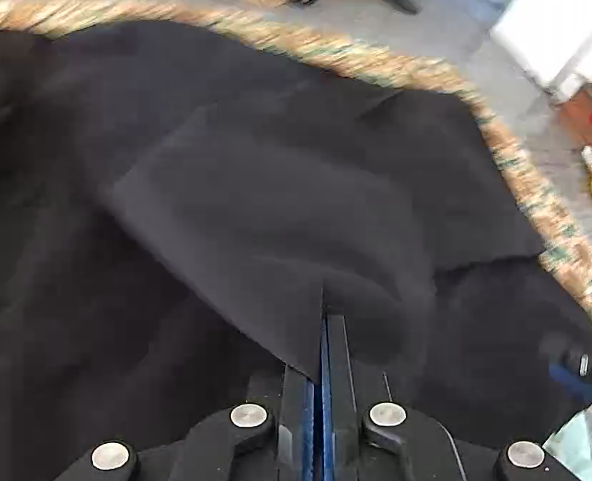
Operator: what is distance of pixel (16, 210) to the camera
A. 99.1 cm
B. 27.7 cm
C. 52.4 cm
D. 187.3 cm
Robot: B. 27.7 cm
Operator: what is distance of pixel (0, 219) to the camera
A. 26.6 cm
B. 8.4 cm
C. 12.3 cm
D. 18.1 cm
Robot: A. 26.6 cm
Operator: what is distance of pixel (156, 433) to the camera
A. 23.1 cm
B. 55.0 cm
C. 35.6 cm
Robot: A. 23.1 cm
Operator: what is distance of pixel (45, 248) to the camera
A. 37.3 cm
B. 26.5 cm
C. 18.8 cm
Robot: B. 26.5 cm
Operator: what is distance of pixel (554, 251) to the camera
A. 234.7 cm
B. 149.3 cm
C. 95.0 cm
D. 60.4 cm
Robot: D. 60.4 cm
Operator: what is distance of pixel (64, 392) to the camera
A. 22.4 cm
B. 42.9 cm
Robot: A. 22.4 cm
